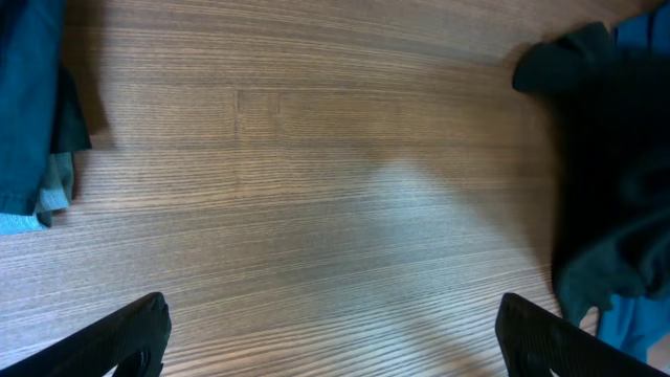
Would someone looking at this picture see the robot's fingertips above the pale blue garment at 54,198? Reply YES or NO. NO
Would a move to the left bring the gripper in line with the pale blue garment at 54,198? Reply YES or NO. YES
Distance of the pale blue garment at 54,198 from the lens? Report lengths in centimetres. Approx. 23.0 cm
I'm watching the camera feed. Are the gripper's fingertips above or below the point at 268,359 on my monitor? Above
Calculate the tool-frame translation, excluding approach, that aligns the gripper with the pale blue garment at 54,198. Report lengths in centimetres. Left: 19.1 cm and down: 3.4 cm
